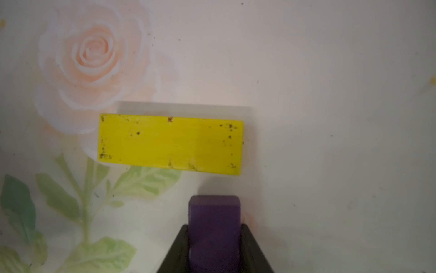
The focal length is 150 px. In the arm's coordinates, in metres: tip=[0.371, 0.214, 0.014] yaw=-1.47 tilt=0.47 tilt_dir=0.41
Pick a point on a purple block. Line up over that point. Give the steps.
Purple block: pixel (214, 226)
Going straight down, the gripper lands at: (214, 229)
Offset right in the picture ≈ 0.002 m
Offset up in the picture ≈ 0.007 m
Picture right, in the arm's axes = (cos(yaw), sin(yaw)) = (cos(-1.47), sin(-1.47)) = (0.101, -0.995)
Picture up, in the arm's axes = (-sin(yaw), cos(yaw)) = (0.995, 0.101)
Move = offset right × picture right + offset up × picture up = 0.002 × (0.101, -0.995) + 0.007 × (0.995, 0.101) = (0.007, -0.001) m
Target = tip + move = (0.371, 0.214) + (0.007, -0.001) = (0.378, 0.213) m
Length of the move = √(0.007² + (-0.001)²) = 0.007 m
Lined up before the move (within 0.02 m)? 0.007 < 0.02, so yes
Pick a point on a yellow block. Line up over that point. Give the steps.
Yellow block: pixel (169, 144)
Going straight down, the gripper lands at: (214, 229)
Offset right in the picture ≈ -0.025 m
Offset up in the picture ≈ 0.049 m
Picture right, in the arm's axes = (cos(yaw), sin(yaw)) = (cos(-1.47), sin(-1.47)) = (0.101, -0.995)
Picture up, in the arm's axes = (-sin(yaw), cos(yaw)) = (0.995, 0.101)
Move = offset right × picture right + offset up × picture up = -0.025 × (0.101, -0.995) + 0.049 × (0.995, 0.101) = (0.046, 0.030) m
Target = tip + move = (0.371, 0.214) + (0.046, 0.030) = (0.417, 0.244) m
Length of the move = √(0.046² + 0.030²) = 0.055 m
Lined up before the move (within 0.02 m)? 0.055 ≥ 0.02, so no
